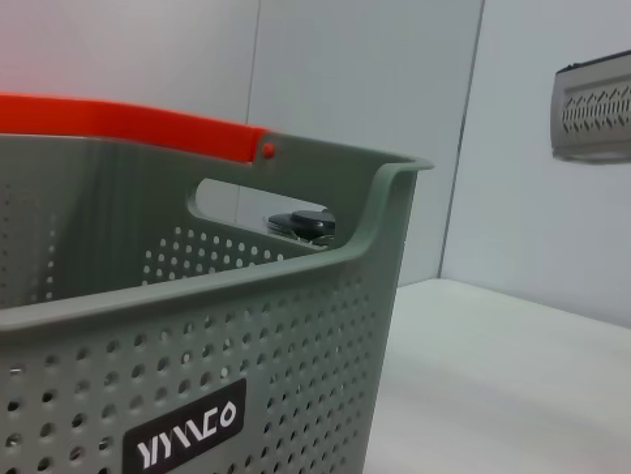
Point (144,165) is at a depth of 0.524 m.
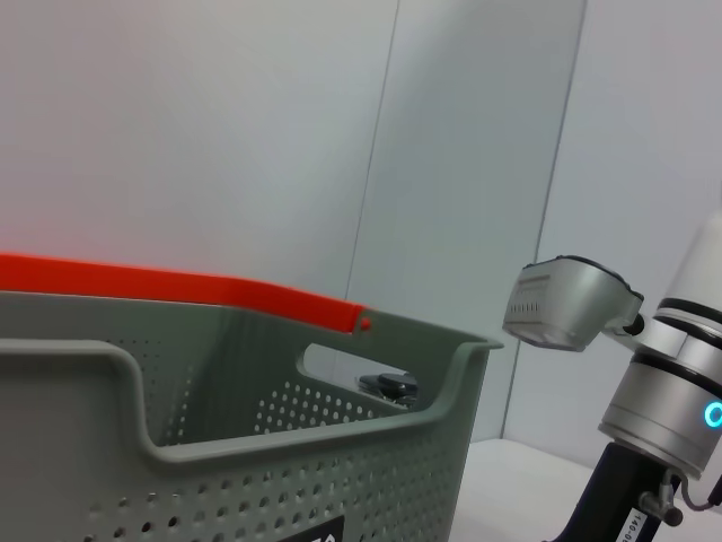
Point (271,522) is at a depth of 0.275 m.
